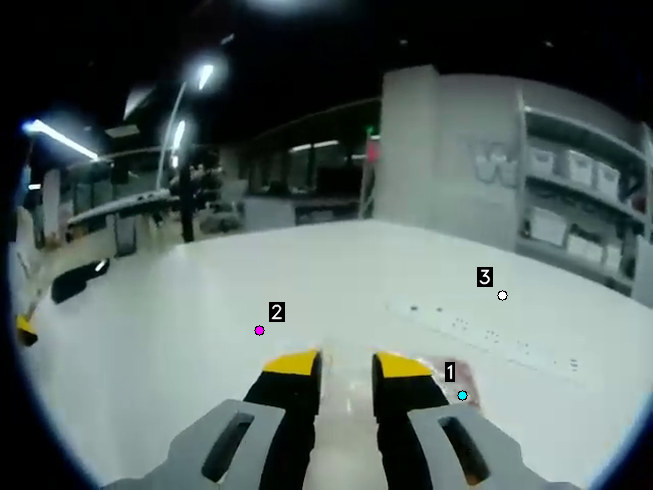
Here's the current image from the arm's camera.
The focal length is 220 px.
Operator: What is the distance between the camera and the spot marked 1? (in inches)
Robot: That's 5.1 inches.
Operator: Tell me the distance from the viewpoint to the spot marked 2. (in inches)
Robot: Depth: 8.4 inches.
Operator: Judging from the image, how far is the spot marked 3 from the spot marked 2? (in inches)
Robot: Just about 15.2 inches.
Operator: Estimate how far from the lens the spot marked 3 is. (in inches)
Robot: I'd estimate 11.7 inches.
